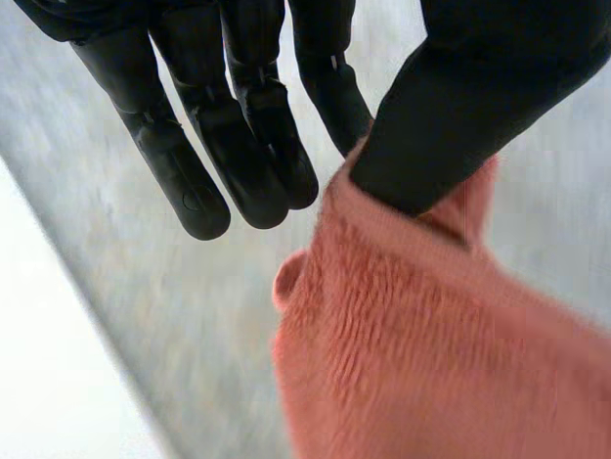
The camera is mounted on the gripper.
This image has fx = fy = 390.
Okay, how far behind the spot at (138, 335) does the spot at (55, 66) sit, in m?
approximately 0.106 m
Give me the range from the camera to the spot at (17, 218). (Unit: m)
approximately 0.597 m
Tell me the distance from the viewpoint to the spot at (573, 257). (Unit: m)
approximately 0.513 m
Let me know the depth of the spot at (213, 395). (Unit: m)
approximately 0.524 m
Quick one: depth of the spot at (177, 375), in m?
approximately 0.536 m
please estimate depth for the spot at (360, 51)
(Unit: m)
approximately 0.623 m
